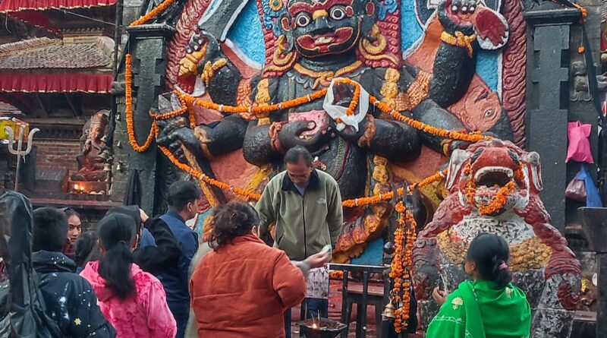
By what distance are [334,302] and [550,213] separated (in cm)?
270

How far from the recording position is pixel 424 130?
27.2 ft

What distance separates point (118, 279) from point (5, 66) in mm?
16514

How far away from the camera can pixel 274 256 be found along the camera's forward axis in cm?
329

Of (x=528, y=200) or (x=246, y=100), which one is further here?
(x=246, y=100)

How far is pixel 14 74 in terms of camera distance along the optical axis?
716 inches

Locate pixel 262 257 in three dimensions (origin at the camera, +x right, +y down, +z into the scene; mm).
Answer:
(-197, 420, 3293)

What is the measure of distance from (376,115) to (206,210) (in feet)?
9.29

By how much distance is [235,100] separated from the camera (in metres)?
9.67

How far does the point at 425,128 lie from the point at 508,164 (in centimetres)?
318

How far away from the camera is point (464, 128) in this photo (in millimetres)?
8234

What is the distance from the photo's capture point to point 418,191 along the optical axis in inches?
324

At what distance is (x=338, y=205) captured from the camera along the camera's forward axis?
203 inches

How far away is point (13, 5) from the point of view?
18.7 m

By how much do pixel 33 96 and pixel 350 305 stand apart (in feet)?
50.3

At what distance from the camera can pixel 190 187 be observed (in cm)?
461

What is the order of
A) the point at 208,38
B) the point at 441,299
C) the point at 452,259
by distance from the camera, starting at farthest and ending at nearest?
the point at 208,38 → the point at 452,259 → the point at 441,299

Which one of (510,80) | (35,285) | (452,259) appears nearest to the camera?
(35,285)

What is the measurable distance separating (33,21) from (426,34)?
14.1 metres

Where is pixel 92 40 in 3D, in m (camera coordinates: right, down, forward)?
(-5.65, -3.43, 18.45)

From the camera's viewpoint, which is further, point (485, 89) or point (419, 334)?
point (485, 89)

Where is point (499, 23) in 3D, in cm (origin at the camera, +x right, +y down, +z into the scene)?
(235, -174, 827)

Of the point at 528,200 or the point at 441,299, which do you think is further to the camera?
the point at 528,200
